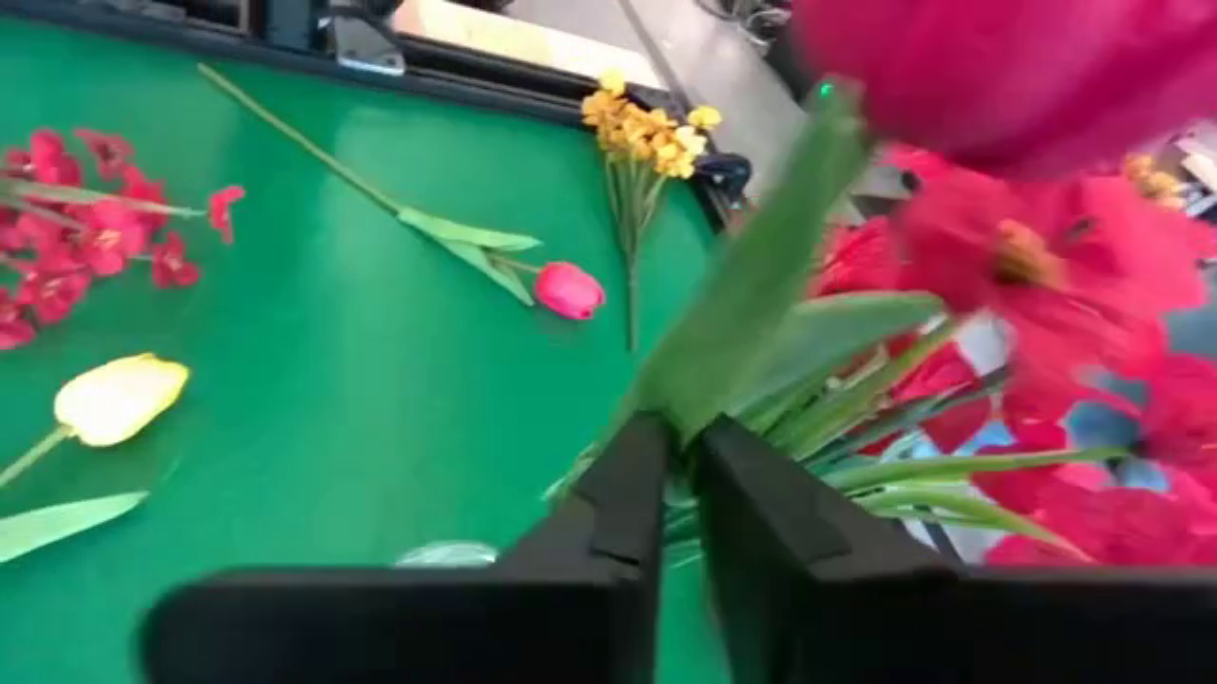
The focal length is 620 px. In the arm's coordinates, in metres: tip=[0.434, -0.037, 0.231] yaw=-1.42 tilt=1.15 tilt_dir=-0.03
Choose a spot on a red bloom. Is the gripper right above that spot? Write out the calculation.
Red bloom: pixel (175, 272)
Where the gripper would land: (663, 442)
Error right in the image: about -0.187 m
Error up in the image: about 0.203 m
Image right, in the arm's axes = (cos(yaw), sin(yaw)) = (cos(-1.42), sin(-1.42)) = (0.150, -0.989)
Image up, in the arm's axes = (-sin(yaw), cos(yaw)) = (0.989, 0.150)
Move = error right * image right + error up * image up = -0.187 * (0.150, -0.989) + 0.203 * (0.989, 0.150) = (0.173, 0.215) m
New position = tip + move = (0.434, -0.037) + (0.173, 0.215) = (0.607, 0.178) m
Distance to move = sqrt(0.173^2 + 0.215^2) = 0.276 m
Lined up (within 0.02 m)? 0.276 >= 0.02, so no
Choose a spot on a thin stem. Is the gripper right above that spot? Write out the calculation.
Thin stem: pixel (61, 434)
Where the gripper would land: (663, 442)
Error right in the image: about -0.185 m
Error up in the image: about 0.094 m
Image right, in the arm's axes = (cos(yaw), sin(yaw)) = (cos(-1.42), sin(-1.42)) = (0.150, -0.989)
Image up, in the arm's axes = (-sin(yaw), cos(yaw)) = (0.989, 0.150)
Move = error right * image right + error up * image up = -0.185 * (0.150, -0.989) + 0.094 * (0.989, 0.150) = (0.065, 0.197) m
New position = tip + move = (0.434, -0.037) + (0.065, 0.197) = (0.499, 0.160) m
Distance to move = sqrt(0.065^2 + 0.197^2) = 0.207 m
Lined up (within 0.02 m)? 0.207 >= 0.02, so no
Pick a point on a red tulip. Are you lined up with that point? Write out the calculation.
Red tulip: pixel (567, 287)
Where the gripper would land: (663, 442)
Error right in the image: about 0.040 m (measured parallel to the ground, though from here the point appears left of the landing spot)
Error up in the image: about 0.263 m
Image right, in the arm's axes = (cos(yaw), sin(yaw)) = (cos(-1.42), sin(-1.42)) = (0.150, -0.989)
Image up, in the arm's axes = (-sin(yaw), cos(yaw)) = (0.989, 0.150)
Move = error right * image right + error up * image up = 0.040 * (0.150, -0.989) + 0.263 * (0.989, 0.150) = (0.266, 0.000) m
New position = tip + move = (0.434, -0.037) + (0.266, 0.000) = (0.700, -0.037) m
Distance to move = sqrt(0.266^2 + 0.000^2) = 0.266 m
Lined up (within 0.02 m)? 0.266 >= 0.02, so no
